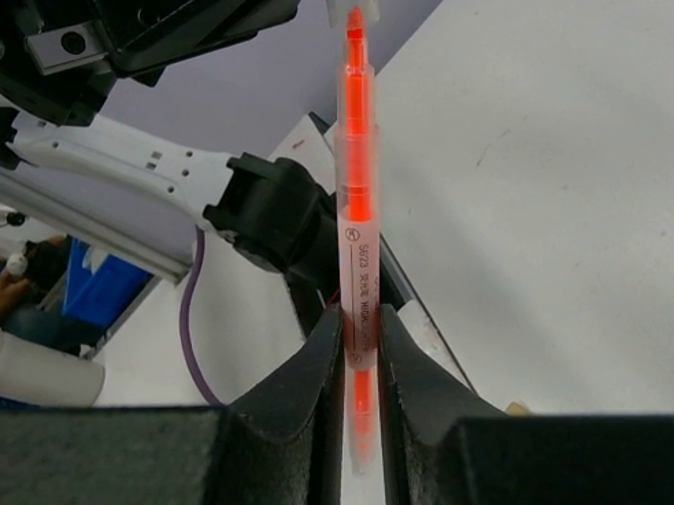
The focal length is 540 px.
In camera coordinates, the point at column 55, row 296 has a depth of 144 centimetres.
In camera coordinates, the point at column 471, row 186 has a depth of 47 centimetres.
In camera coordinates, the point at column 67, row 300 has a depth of 106 centimetres.
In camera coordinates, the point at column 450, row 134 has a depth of 53 centimetres.
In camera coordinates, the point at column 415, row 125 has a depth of 58 centimetres.
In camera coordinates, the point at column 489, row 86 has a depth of 52 centimetres.
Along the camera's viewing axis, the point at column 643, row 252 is 33 centimetres out.
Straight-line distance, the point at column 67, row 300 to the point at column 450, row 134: 85 centimetres.
